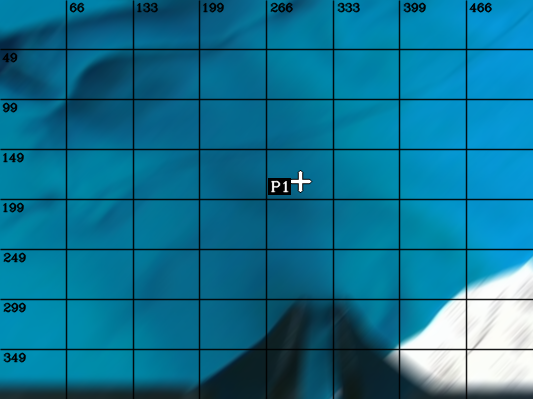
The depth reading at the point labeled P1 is 14 centimeters.
